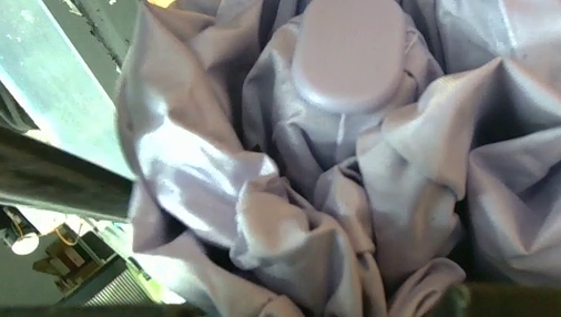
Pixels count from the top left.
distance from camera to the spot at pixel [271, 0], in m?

About 0.080 meters.

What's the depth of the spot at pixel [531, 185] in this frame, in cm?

Roughly 5.6 centimeters.

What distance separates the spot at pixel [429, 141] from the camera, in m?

About 0.053 meters.

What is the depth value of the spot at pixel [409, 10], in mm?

Estimated at 70 millimeters.

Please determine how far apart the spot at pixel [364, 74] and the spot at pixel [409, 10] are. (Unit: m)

About 0.018 meters.

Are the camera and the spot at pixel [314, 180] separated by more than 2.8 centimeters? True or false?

true

